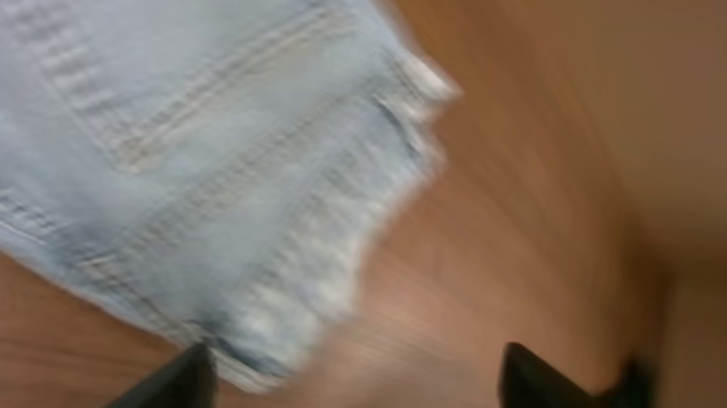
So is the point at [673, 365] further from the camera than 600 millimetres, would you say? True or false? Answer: true
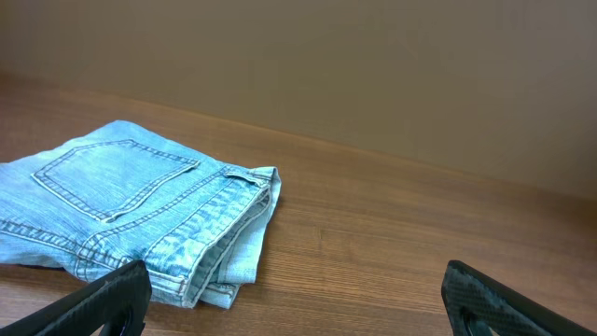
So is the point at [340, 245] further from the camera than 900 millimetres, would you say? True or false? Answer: false
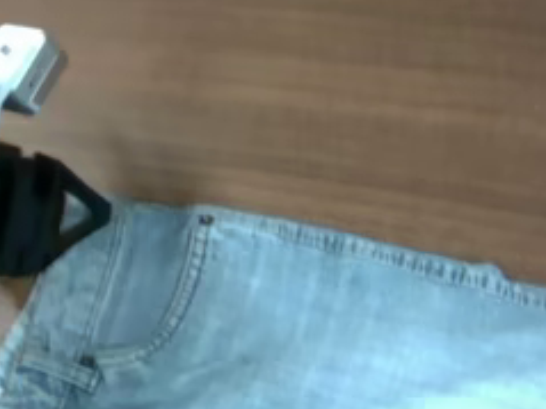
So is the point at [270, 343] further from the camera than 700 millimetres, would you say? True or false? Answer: false
